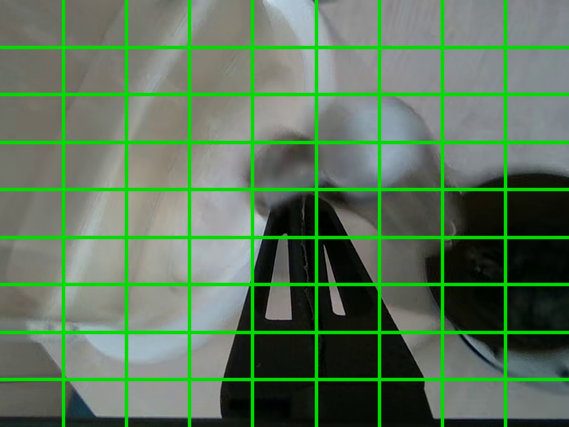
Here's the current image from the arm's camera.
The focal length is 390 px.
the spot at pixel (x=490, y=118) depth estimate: 34.2 cm
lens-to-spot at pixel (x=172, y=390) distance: 46.4 cm
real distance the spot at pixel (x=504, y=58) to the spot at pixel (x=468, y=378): 27.3 cm
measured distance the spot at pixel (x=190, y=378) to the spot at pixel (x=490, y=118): 41.9 cm
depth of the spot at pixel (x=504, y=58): 35.3 cm
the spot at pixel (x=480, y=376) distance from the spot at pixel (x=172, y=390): 34.9 cm
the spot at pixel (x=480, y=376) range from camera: 28.4 cm
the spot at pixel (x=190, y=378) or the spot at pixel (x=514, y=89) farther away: the spot at pixel (x=190, y=378)
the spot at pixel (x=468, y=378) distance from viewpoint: 28.8 cm
